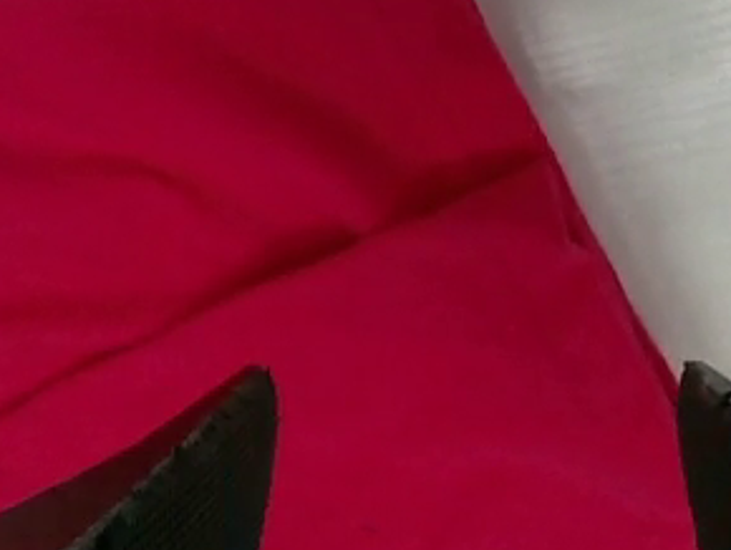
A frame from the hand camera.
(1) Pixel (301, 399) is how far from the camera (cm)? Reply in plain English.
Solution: From the lens, pixel (301, 399) is about 24.3 cm away.
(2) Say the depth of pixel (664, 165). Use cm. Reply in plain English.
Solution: Measured from the camera, pixel (664, 165) is 19.5 cm away.
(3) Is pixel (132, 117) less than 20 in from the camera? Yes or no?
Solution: yes
